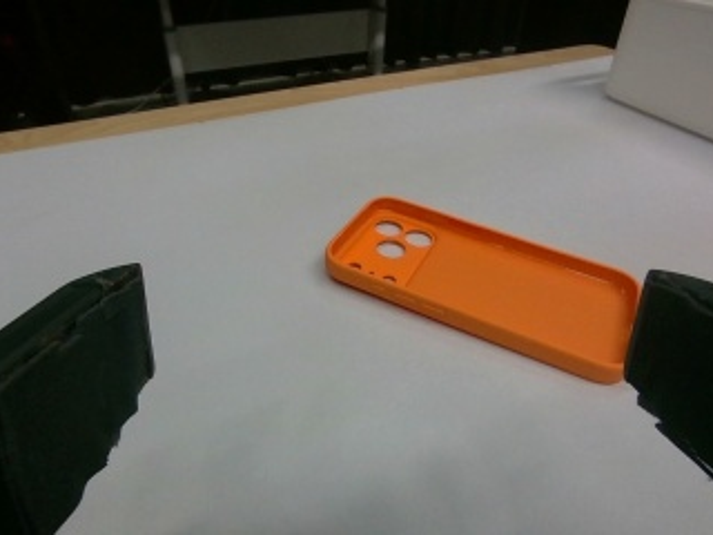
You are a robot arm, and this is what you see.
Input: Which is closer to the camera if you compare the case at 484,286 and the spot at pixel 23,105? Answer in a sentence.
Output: The case at 484,286 is the nearer one.
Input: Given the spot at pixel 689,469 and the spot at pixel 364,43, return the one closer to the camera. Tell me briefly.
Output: Going with the spot at pixel 689,469.
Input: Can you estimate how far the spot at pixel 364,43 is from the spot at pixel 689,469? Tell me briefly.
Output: Estimated: 1.913 m.
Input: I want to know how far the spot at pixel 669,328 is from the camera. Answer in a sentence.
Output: That's 0.080 m.
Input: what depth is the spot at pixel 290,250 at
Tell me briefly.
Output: Around 0.272 m.
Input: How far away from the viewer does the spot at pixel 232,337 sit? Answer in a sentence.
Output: That's 0.220 m.
